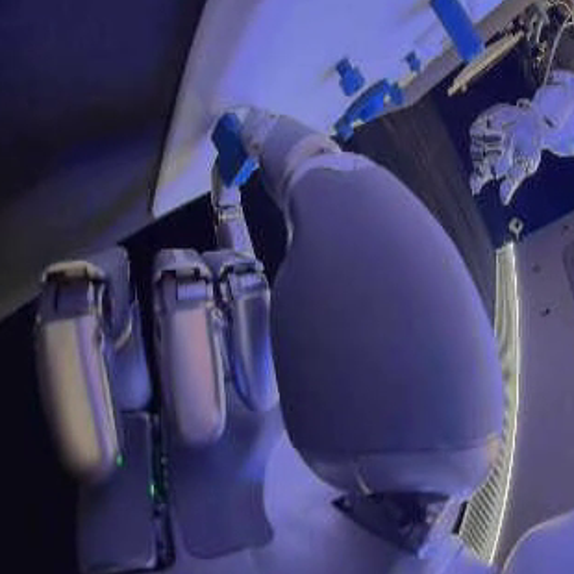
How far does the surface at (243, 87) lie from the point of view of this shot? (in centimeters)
Roughly 8.4 cm.
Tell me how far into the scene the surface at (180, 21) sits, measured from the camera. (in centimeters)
It's 5.9 cm away.
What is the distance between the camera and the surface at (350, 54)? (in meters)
It's 0.108 m away.
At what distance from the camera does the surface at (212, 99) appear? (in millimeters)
79 mm or so.
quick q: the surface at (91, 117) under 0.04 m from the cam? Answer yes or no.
No.
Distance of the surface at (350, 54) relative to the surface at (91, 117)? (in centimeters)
approx 13.0 cm
